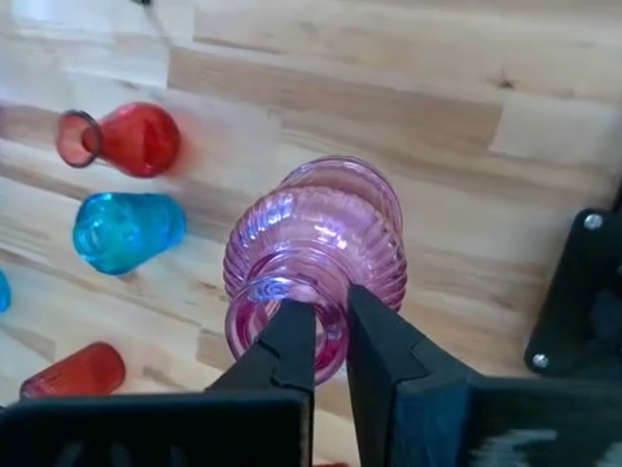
- the pink ribbed vase at 318,253 less than 3 centimetres from the end effector fingertips
- yes
